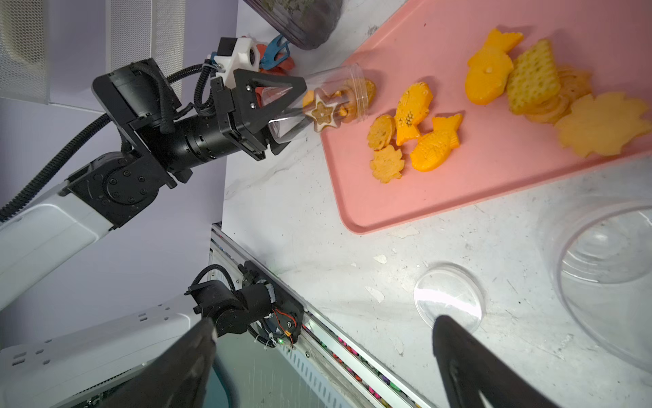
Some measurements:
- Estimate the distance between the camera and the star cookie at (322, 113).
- 10.6 inches
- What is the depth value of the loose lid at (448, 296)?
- 9.8 inches
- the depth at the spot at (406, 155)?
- 10.7 inches
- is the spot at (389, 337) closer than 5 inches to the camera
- nope
